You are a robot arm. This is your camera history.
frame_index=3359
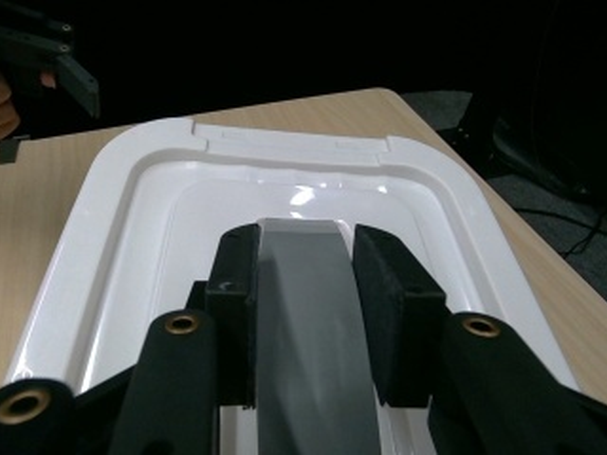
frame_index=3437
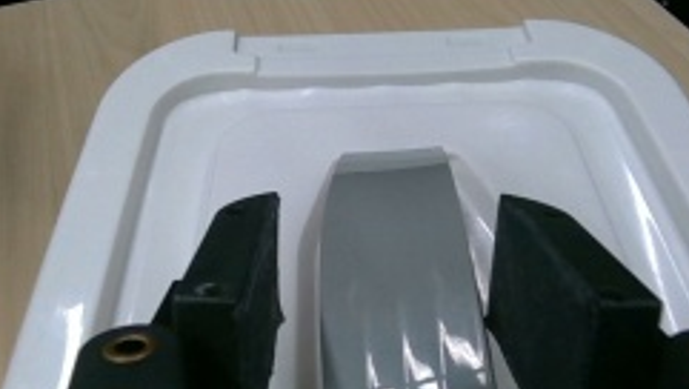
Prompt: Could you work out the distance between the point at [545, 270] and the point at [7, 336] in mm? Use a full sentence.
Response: A straight line from the point at [545, 270] to the point at [7, 336] would be 267 millimetres long.

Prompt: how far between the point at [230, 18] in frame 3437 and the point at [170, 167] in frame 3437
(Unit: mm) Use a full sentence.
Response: The distance of the point at [230, 18] in frame 3437 from the point at [170, 167] in frame 3437 is about 281 millimetres.

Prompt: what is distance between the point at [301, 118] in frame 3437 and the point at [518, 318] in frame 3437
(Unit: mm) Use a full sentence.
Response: Measured point to point, the point at [301, 118] in frame 3437 and the point at [518, 318] in frame 3437 are 111 millimetres apart.

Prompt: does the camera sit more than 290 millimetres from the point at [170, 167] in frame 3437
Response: no

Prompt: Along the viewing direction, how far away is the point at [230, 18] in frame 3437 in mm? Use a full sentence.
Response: Relative to the camera, the point at [230, 18] in frame 3437 sits at a depth of 427 millimetres.

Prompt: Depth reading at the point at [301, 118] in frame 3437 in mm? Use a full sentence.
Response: The point at [301, 118] in frame 3437 has a depth from the camera of 186 millimetres.

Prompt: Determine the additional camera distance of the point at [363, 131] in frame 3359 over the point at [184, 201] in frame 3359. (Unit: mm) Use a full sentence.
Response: Subtracting the depth of the point at [184, 201] in frame 3359 from that of the point at [363, 131] in frame 3359 gives 385 millimetres.

